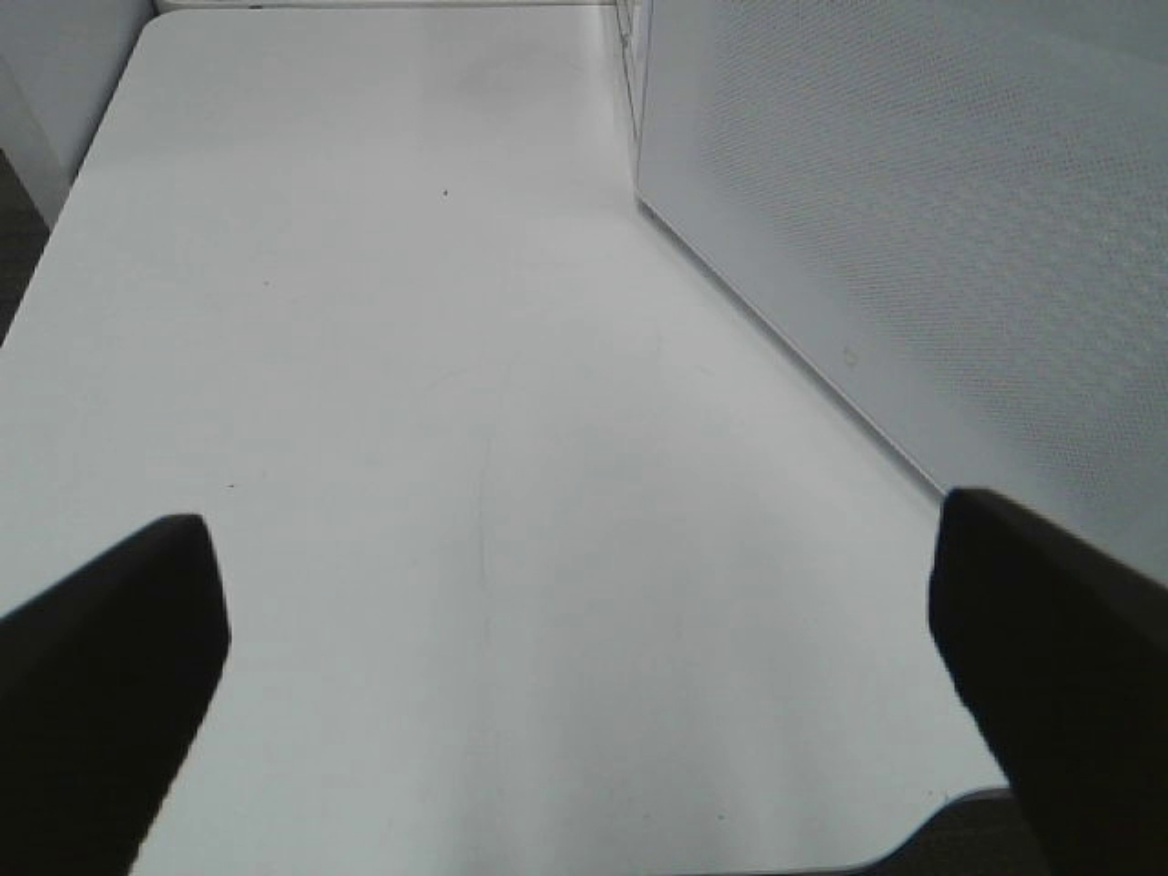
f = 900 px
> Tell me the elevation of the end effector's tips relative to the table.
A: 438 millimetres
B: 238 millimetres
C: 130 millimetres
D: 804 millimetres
B
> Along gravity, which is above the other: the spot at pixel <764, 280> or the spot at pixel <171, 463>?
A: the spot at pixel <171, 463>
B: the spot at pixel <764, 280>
B
